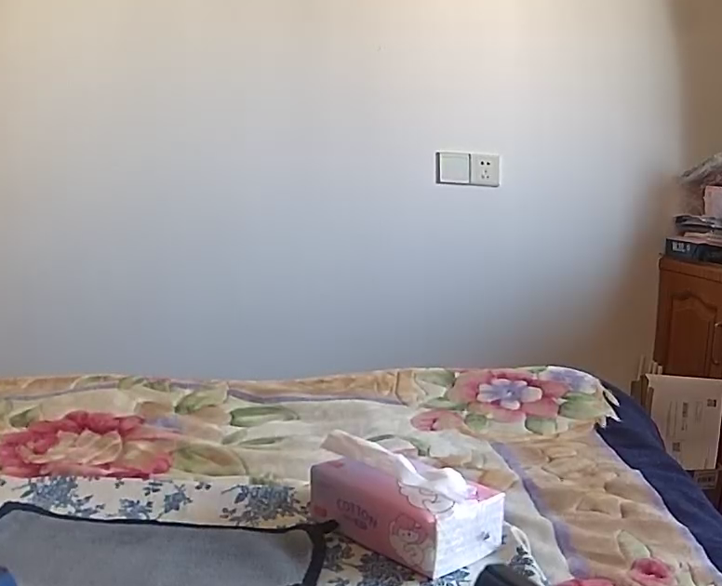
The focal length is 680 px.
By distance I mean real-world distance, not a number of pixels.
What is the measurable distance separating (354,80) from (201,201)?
515 millimetres

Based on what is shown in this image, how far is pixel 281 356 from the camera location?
6.009 ft

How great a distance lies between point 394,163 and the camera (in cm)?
179.8

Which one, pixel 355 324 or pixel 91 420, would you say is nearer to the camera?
pixel 91 420

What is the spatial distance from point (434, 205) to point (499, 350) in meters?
0.425

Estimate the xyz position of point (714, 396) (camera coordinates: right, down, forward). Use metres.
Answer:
(0.855, 0.210, 1.489)

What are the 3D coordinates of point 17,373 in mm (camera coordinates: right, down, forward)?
(-979, 210, 1792)

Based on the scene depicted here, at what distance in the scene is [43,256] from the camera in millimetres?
1762

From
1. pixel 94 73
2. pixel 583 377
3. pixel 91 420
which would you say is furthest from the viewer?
pixel 94 73

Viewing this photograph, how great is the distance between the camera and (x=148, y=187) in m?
1.764

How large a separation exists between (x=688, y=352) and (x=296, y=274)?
1061mm

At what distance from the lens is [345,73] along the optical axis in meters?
1.766

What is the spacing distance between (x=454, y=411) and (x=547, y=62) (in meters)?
1.199

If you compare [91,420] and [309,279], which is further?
[309,279]

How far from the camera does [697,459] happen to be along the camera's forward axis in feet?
4.919

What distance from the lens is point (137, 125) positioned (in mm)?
1744

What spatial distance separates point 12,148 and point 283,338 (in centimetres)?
93.0

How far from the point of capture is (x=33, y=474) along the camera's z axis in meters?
0.721

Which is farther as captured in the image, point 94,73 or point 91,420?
point 94,73

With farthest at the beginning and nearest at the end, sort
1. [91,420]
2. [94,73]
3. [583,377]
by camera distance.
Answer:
[94,73], [583,377], [91,420]

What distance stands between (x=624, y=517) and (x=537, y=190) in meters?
1.284

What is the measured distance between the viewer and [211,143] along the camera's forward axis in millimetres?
1763

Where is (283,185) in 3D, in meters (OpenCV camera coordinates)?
(-0.197, -0.283, 1.788)
